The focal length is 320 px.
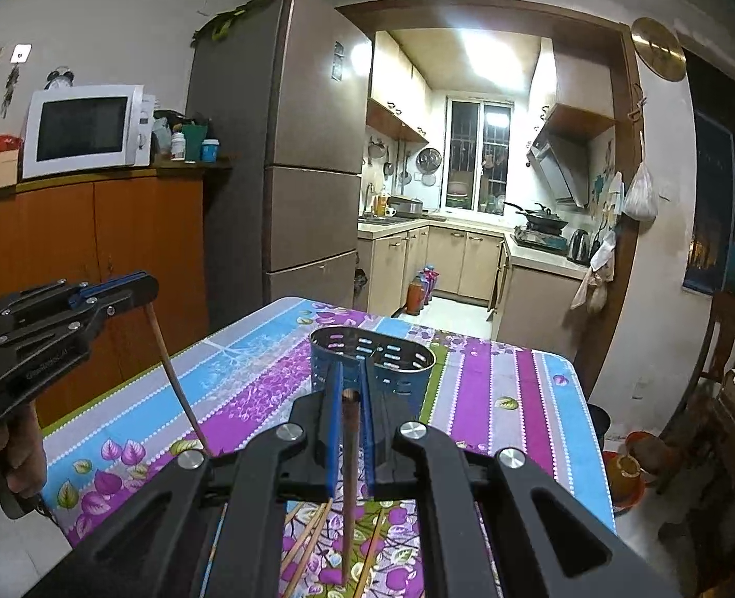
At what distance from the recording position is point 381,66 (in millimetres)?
1797

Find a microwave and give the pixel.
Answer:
(86, 130)

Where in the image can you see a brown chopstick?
[348,490]

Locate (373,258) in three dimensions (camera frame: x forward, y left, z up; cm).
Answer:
(191.1, -3.8, 24.3)

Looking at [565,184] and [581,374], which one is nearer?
[581,374]

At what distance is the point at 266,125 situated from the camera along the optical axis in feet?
2.830

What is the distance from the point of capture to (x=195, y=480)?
0.186 feet

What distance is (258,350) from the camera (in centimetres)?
59.4

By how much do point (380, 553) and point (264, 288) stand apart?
0.913m

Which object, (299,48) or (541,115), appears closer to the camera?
(299,48)

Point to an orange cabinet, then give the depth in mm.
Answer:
(91, 241), 605 mm

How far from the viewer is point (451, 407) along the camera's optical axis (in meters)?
0.482

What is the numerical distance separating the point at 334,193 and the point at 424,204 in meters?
2.481

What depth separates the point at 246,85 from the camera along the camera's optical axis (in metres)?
0.863

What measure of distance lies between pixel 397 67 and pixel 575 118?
144.0 centimetres

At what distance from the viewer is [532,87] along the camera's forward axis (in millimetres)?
2118

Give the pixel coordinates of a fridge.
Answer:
(293, 148)

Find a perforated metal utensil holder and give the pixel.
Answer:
[376,361]

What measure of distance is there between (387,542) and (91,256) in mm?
923

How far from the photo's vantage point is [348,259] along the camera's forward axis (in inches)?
55.50

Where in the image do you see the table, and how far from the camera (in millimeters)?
[505, 392], 521 millimeters

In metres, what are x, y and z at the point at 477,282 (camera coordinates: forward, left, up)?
(3.075, -1.107, 0.159)

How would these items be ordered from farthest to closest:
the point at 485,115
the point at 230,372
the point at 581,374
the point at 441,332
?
1. the point at 485,115
2. the point at 581,374
3. the point at 441,332
4. the point at 230,372
